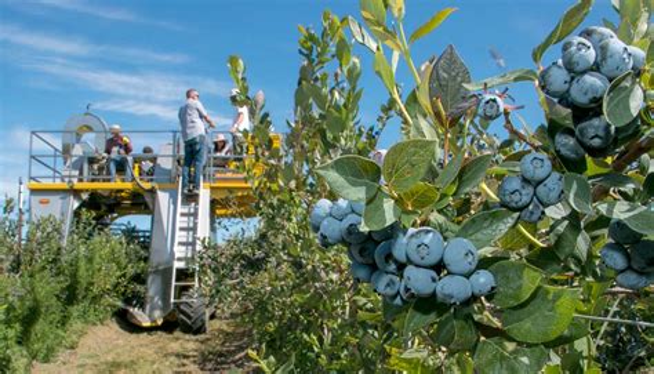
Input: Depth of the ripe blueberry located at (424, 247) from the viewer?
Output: 17 inches
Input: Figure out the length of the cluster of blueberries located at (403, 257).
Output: 3 inches
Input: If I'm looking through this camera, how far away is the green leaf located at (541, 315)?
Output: 18 inches
